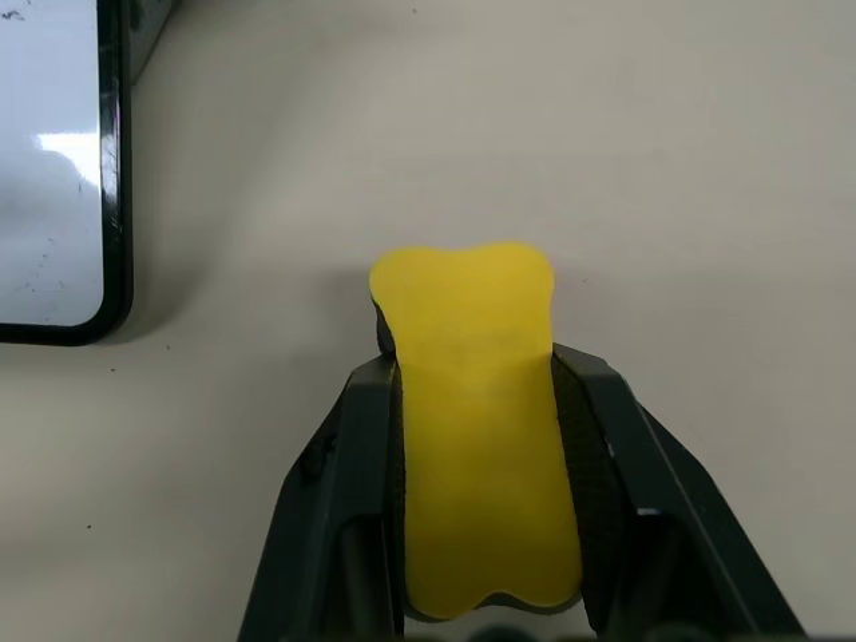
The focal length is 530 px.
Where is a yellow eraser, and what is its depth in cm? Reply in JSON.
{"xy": [468, 403], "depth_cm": 8.6}
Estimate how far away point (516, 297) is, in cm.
9.8
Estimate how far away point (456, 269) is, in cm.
10.1
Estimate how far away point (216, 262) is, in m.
0.112
